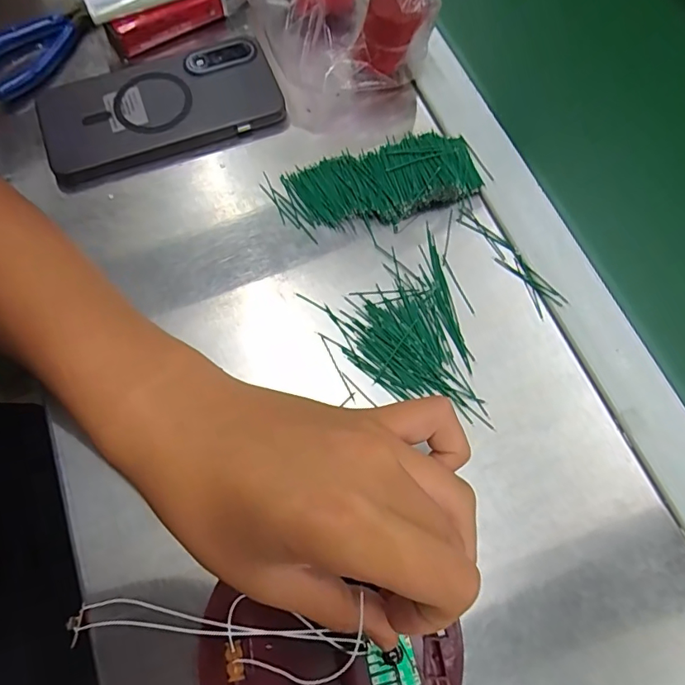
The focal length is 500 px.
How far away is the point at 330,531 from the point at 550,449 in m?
0.166

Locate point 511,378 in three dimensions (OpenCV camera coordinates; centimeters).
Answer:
(9.8, 2.1, 29.2)

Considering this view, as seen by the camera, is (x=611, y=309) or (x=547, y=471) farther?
(x=611, y=309)

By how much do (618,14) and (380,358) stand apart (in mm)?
461

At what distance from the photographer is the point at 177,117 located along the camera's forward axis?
349 millimetres

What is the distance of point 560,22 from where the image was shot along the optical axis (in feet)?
1.679

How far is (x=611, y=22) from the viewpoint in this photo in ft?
1.659

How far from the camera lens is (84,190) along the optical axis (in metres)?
0.348

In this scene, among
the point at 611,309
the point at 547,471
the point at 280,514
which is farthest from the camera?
the point at 611,309

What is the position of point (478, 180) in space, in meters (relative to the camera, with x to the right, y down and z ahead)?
(0.092, -0.109, 0.341)

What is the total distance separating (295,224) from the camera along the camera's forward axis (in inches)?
13.18

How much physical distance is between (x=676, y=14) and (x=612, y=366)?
41.9cm

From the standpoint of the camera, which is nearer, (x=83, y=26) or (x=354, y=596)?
(x=354, y=596)

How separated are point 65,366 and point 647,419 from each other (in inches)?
11.72

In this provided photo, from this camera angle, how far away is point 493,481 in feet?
0.882

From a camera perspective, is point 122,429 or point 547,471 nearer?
point 122,429

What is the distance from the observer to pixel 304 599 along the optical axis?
19.5 cm

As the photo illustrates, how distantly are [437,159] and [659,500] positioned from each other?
24.0 cm

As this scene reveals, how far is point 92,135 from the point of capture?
1.148 ft

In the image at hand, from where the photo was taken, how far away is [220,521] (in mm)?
176

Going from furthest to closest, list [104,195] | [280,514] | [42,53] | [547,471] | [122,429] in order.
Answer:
1. [42,53]
2. [104,195]
3. [547,471]
4. [122,429]
5. [280,514]

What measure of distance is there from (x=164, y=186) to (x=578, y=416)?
30.2cm

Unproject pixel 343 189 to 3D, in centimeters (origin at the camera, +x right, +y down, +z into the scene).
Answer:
(0.1, -10.1, 33.6)
